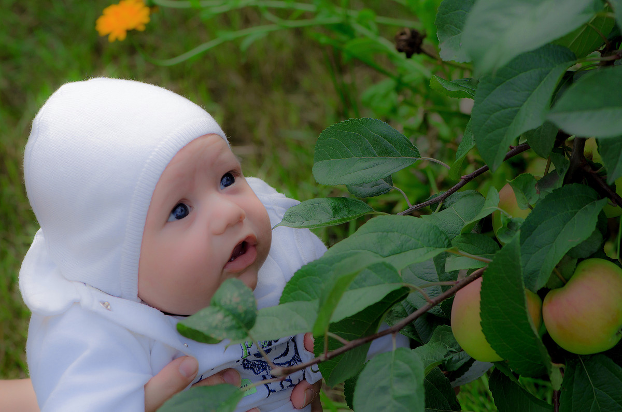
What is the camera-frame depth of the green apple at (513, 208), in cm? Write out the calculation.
Opposite edges: (494, 233), (523, 209)
Actual size across the view ≈ 2.6 cm
Size in the image = √((523 − 494)² + (233 − 209)²) = 38 px
Focal length ≈ 1570 px
Depth = focal length × actual size / size in the image = 1570 × 2.6 / 38 = 107.4 cm
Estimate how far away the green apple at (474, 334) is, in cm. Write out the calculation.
Opposite edges: (450, 319), (542, 319)
Actual size across the view ≈ 6.2 cm
Size in the image = 542 − 450 = 92 px
Depth = focal length × actual size / size in the image = 1570 × 6.2 / 92 = 105.8 cm
